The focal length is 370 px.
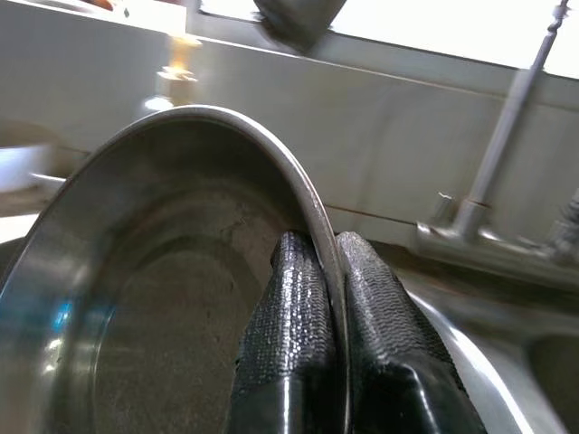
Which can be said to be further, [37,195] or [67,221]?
[37,195]

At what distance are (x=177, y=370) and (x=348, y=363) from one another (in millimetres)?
104

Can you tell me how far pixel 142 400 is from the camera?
0.15 meters

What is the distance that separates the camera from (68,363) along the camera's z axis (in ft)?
0.56

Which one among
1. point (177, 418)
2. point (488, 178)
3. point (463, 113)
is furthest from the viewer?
point (463, 113)

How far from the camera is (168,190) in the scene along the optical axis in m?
0.17

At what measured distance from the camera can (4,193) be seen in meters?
0.38

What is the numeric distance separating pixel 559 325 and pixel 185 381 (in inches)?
14.20

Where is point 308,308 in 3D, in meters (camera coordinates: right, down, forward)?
(0.003, 0.017, 0.066)

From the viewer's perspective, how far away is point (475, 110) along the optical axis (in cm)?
38.1

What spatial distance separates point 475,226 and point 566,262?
0.08m

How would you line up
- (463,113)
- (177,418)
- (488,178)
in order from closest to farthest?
(177,418) → (488,178) → (463,113)

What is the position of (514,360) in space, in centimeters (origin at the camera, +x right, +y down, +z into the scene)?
(18.2, 12.0, 29.5)

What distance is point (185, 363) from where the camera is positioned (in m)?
0.14

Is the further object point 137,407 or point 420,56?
point 420,56

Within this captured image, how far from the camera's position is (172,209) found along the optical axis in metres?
0.17

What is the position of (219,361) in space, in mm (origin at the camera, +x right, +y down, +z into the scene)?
(-26, 55, 134)

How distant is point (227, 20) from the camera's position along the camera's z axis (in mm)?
450

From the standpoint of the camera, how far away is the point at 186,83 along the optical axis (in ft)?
1.15

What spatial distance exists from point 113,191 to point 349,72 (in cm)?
29.0

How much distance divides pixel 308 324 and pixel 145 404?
12.1 cm

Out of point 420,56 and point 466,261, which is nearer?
point 466,261

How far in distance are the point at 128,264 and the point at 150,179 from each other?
45mm
